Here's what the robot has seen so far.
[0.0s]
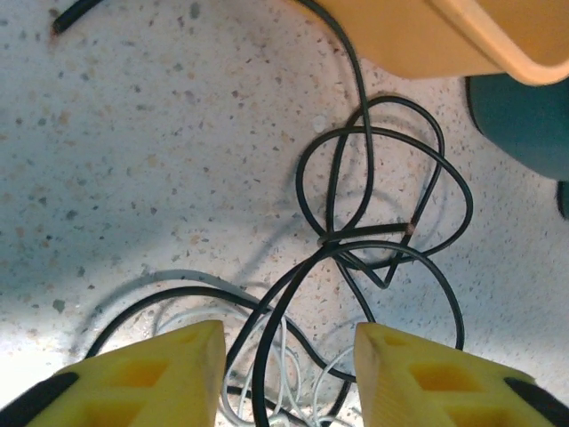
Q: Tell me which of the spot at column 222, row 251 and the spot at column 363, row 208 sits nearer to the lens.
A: spot at column 222, row 251
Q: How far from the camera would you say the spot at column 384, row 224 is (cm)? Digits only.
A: 17.7
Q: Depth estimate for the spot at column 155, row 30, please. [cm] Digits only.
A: 11.0
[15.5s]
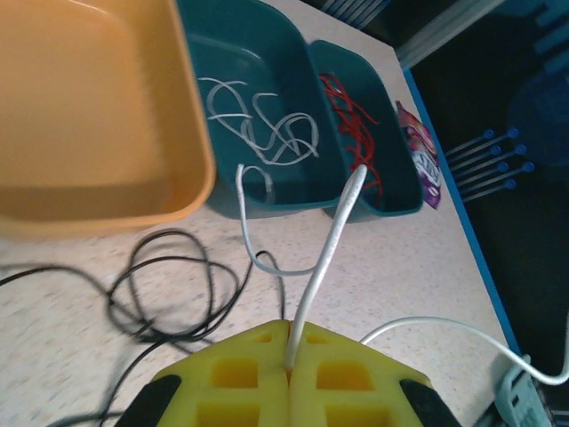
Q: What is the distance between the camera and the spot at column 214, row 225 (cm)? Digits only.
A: 32.9
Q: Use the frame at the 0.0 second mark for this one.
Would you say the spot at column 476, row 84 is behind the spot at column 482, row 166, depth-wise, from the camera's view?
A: no
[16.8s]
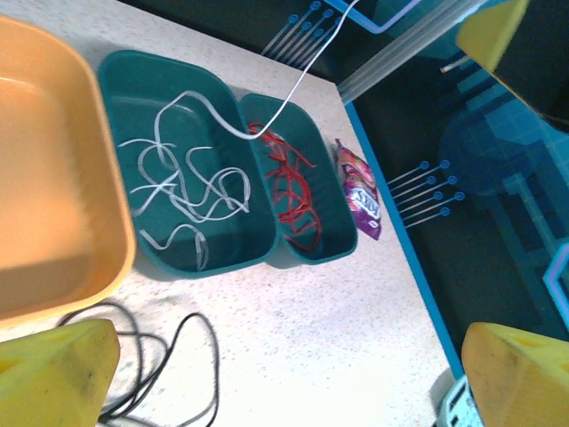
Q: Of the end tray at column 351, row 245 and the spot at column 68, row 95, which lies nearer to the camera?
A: spot at column 68, row 95
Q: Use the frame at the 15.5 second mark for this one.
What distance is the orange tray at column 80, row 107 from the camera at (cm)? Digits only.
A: 28.3
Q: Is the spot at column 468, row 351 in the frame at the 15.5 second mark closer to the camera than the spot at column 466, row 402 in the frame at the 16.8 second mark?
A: yes
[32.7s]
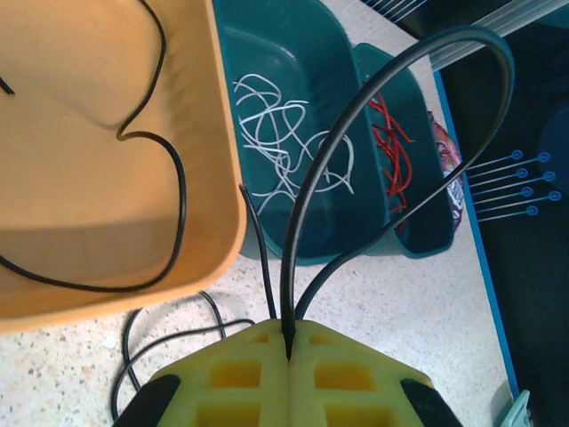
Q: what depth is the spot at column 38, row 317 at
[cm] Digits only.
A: 13.7
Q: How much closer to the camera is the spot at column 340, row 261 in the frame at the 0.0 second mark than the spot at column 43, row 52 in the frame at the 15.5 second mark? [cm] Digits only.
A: 11.6
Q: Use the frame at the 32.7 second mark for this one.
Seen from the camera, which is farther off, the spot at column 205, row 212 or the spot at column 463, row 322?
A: spot at column 463, row 322
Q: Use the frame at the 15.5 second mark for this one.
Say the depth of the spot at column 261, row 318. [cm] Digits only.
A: 32.6
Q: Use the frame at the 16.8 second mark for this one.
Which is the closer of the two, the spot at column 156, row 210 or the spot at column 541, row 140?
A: spot at column 156, row 210
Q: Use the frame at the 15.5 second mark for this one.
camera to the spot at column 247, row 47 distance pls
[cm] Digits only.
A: 42.7
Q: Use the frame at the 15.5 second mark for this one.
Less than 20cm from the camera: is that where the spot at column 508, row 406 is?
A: no
